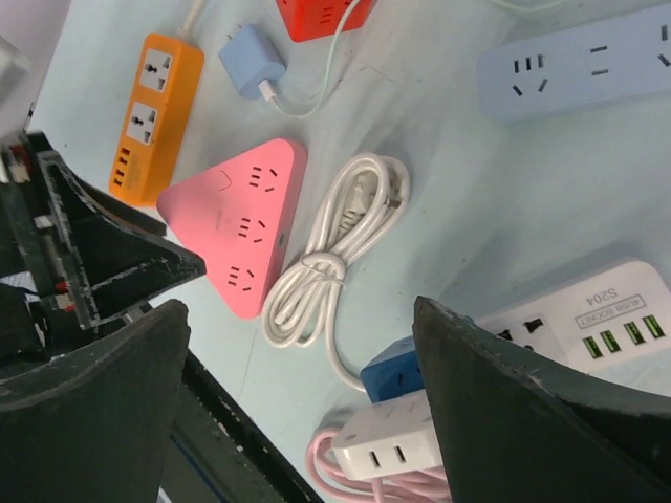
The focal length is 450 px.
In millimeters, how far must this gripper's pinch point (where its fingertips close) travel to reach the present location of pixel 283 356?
259

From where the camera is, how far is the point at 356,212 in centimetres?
33.7

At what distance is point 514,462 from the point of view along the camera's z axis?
0.264 feet

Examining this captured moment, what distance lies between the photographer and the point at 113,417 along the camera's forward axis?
8.6 centimetres

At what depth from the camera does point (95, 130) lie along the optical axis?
48.4 centimetres

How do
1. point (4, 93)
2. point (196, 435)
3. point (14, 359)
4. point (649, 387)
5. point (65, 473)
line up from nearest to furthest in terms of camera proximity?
point (65, 473) → point (4, 93) → point (649, 387) → point (14, 359) → point (196, 435)

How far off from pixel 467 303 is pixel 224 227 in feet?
0.645

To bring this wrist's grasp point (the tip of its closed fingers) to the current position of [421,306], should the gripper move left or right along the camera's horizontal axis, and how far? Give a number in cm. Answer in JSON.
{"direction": "right", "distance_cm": 3.9}

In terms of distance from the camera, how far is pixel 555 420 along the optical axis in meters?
0.068

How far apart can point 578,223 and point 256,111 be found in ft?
0.866

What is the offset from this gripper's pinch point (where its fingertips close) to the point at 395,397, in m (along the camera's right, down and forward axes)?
(0.045, 0.064, 0.106)

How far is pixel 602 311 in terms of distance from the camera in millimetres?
265

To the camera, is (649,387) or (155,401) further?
(649,387)

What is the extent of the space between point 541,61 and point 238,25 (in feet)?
0.841

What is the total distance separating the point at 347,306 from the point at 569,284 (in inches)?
6.26

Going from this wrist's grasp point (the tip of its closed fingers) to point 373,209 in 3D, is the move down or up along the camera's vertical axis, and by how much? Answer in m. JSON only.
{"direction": "up", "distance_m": 0.047}

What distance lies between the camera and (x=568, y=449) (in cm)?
6.5

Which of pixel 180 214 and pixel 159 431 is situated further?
pixel 180 214

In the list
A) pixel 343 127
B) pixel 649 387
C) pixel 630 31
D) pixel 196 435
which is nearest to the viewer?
pixel 630 31

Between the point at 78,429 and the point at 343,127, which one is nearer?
the point at 78,429

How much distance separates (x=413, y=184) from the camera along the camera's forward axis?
337 mm

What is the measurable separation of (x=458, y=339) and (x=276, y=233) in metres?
0.262

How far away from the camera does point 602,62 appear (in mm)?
260

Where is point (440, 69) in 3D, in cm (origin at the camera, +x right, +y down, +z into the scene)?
(7.3, -12.9, 32.4)

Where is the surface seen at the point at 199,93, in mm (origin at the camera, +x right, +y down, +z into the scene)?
(-129, -149, 418)

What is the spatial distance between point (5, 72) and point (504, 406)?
0.882ft

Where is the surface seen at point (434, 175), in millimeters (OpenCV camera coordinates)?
(70, -55, 331)
